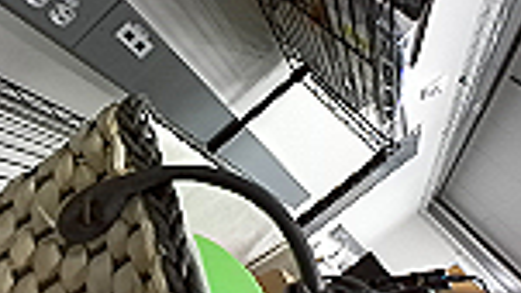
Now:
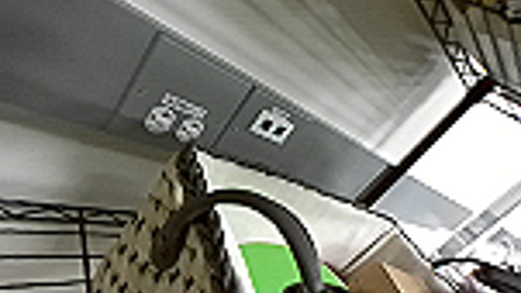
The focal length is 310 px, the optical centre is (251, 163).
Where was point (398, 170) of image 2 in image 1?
[240, 123]
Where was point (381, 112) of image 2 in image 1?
[231, 71]
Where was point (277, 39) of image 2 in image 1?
out of view
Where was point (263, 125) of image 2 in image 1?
[127, 35]
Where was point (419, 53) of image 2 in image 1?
[260, 31]
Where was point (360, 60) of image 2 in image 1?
[215, 19]
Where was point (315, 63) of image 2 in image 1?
[178, 7]
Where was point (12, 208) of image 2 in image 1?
out of view
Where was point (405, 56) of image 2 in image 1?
[250, 30]
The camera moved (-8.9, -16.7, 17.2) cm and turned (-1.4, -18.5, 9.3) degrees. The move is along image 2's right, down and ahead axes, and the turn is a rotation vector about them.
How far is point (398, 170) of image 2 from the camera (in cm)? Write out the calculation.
Same point in image 1: (240, 123)
Lens distortion: small
With the camera's turn undone = (240, 123) rotated by (1.4, 18.5, -9.3) degrees = (335, 108)
Disparity in x = 335 − 398 = -63 px
Pixels from centre = 335 − 251 = 84 px
Depth = (focal length × move right − pixels from centre × move ahead) / disparity = (310 × (-8.9) − 84 × 17.2) / (-63) = (-2759 − 1444.8) / (-63) = -4203.8 / (-63) = 66.7 cm
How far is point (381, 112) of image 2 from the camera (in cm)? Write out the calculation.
Same point in image 1: (231, 71)
Lens distortion: small
With the camera's turn undone = (231, 71) rotated by (1.4, 18.5, -9.3) degrees = (317, 57)
Disparity in x = 317 − 381 = -64 px
Pixels from centre = 317 − 251 = 66 px
Depth = (focal length × move right − pixels from centre × move ahead) / disparity = (310 × (-8.9) − 66 × 17.2) / (-64) = (-2759 − 1135.2) / (-64) = -3894.2 / (-64) = 60.8 cm
